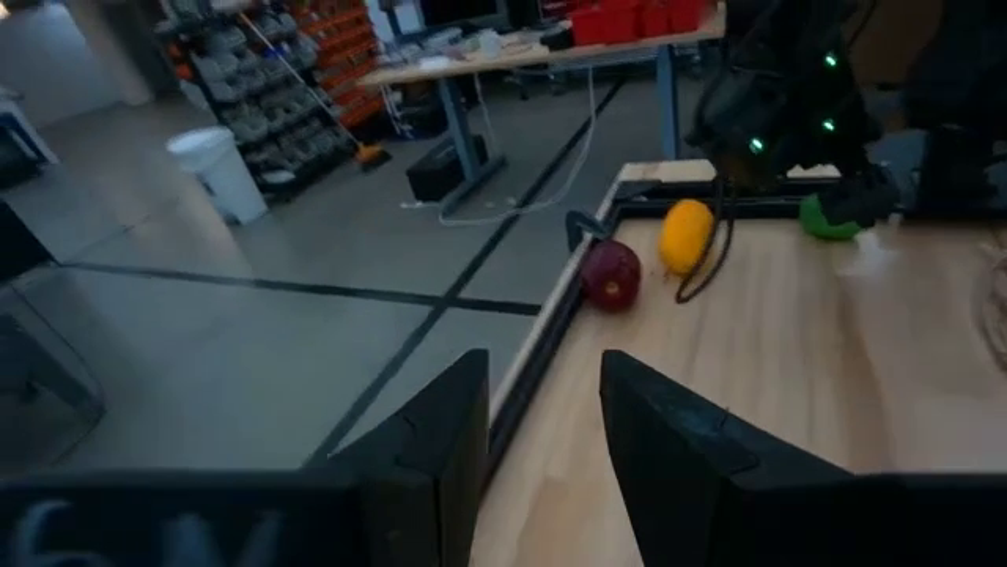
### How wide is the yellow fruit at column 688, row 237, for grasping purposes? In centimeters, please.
My estimate is 5.1 cm.

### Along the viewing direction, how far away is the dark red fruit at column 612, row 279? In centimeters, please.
It's 52.8 cm away.

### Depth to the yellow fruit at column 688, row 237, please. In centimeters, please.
The yellow fruit at column 688, row 237 sits about 56.5 cm away.

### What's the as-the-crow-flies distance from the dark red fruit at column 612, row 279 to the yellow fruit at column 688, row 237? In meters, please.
About 0.110 m, straight-line.

